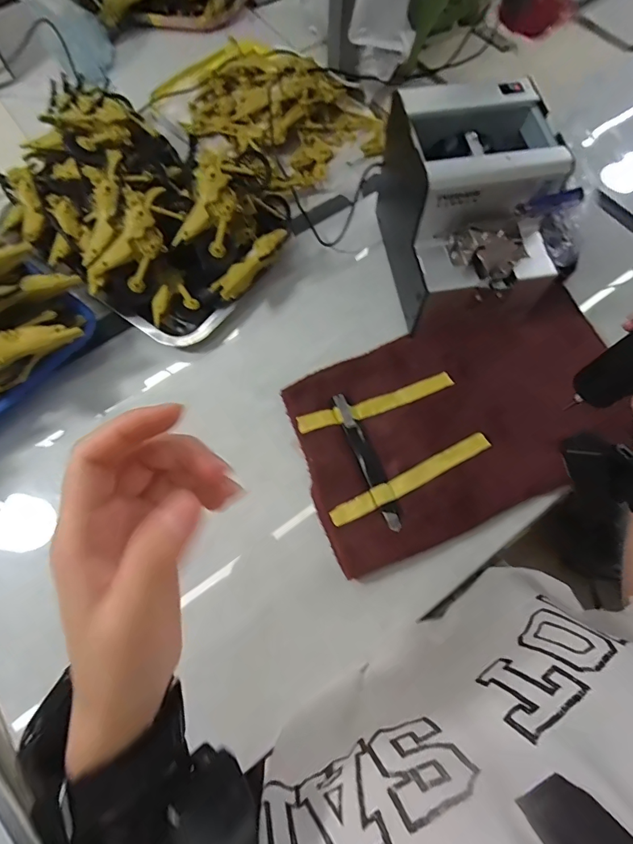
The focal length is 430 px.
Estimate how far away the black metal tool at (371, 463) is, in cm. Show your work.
Edge pixels: (338, 395), (399, 529)
Actual size across the view ~ 13.8 cm
Apparent size = sqrt((399 - 338)**2 + (529 - 395)**2) = 147 px
Depth = focal length * actual size / apparent size = 430 * 13.8 / 147 = 40.4 cm
